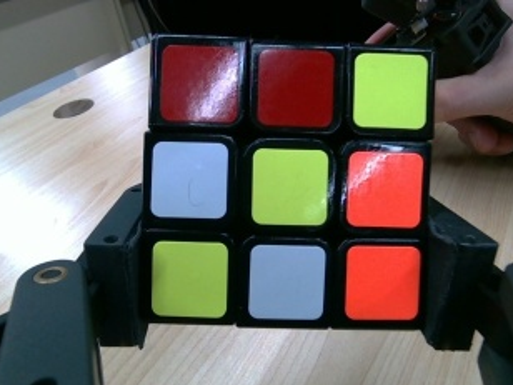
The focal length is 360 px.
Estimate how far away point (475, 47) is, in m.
0.183
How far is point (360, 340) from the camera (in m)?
0.169
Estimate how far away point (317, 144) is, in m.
0.078
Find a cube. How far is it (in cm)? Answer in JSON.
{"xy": [288, 180], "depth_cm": 7.9}
